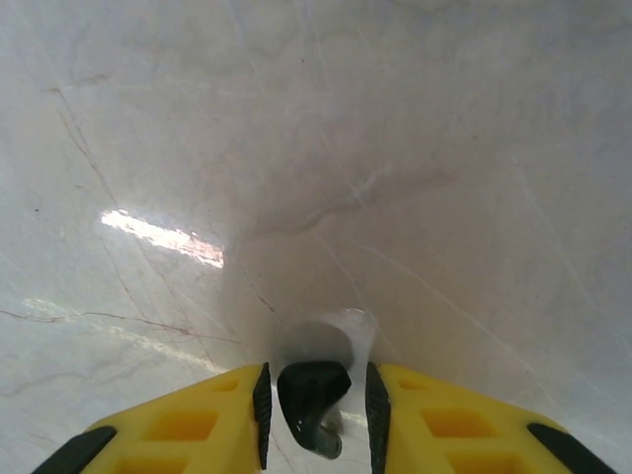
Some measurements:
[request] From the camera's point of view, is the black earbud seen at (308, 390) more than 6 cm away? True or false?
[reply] True.
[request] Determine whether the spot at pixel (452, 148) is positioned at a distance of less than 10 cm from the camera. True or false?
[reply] True.
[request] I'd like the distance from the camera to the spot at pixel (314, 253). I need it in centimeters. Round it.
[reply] 8 cm.
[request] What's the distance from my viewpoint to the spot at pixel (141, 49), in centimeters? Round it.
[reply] 7 cm.
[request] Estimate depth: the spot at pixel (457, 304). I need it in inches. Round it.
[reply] 3 in.
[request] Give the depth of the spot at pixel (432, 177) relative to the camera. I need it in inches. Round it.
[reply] 3 in.
